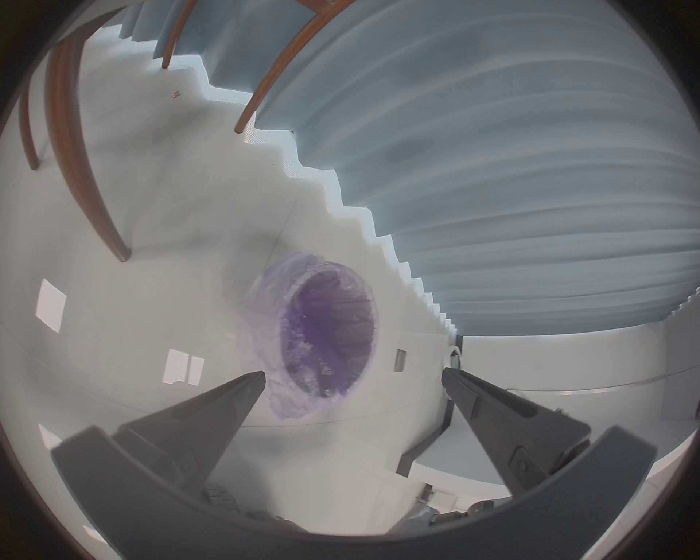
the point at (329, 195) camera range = 659 millimeters.
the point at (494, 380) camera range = 1526 millimeters.
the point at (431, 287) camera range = 1047 millimeters.
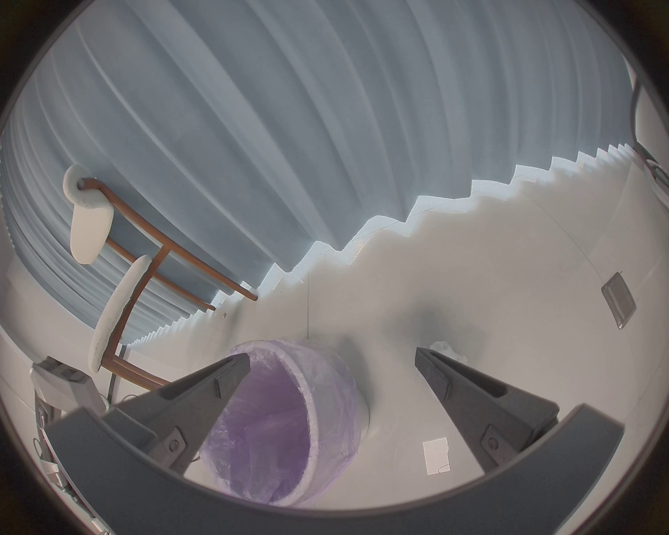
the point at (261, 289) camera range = 728 millimeters.
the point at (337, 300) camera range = 520 millimeters.
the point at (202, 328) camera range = 790 millimeters.
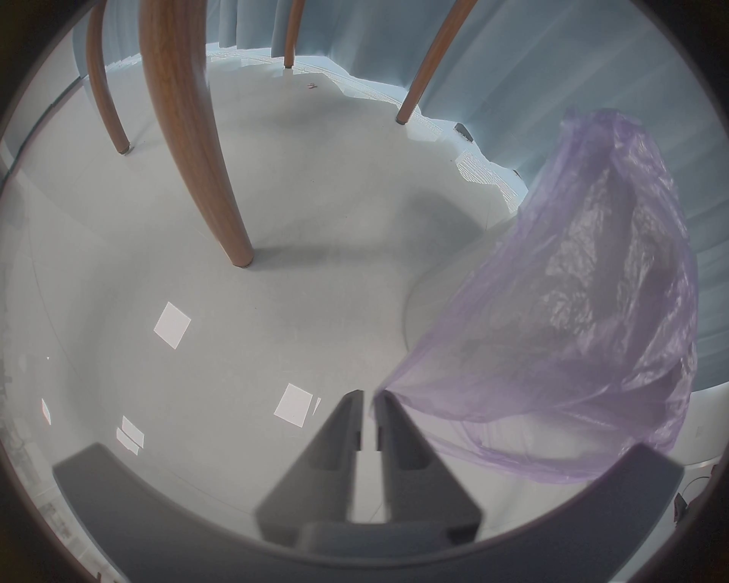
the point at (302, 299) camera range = 215 millimeters.
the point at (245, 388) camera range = 179 millimeters.
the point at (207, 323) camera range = 179 millimeters.
